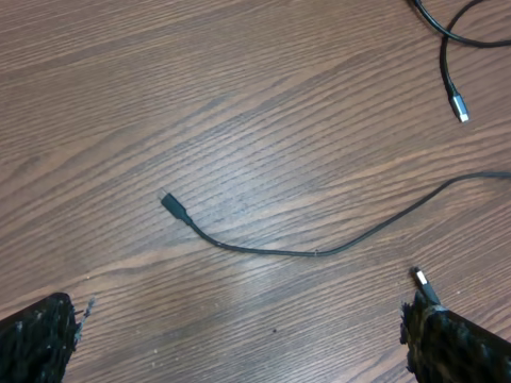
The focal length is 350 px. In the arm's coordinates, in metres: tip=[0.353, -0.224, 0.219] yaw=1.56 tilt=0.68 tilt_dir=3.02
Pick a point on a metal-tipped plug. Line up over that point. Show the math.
Metal-tipped plug: pixel (459, 105)
Where the gripper would land: (221, 281)
Offset right in the image: about 0.245 m
Offset up in the image: about 0.182 m
Image right, in the arm's axes = (cos(yaw), sin(yaw)) = (cos(1.56), sin(1.56)) = (0.011, 1.000)
Image up, in the arm's axes = (-sin(yaw), cos(yaw)) = (-1.000, 0.011)
Move = offset right * image right + offset up * image up = 0.245 * (0.011, 1.000) + 0.182 * (-1.000, 0.011) = (-0.179, 0.247) m
Target = tip + move = (0.353, -0.224) + (-0.179, 0.247) = (0.174, 0.023) m
Distance to move = sqrt((-0.179)^2 + 0.247^2) = 0.305 m
Lined up before moving (within 0.02 m)? 0.305 >= 0.02, so no
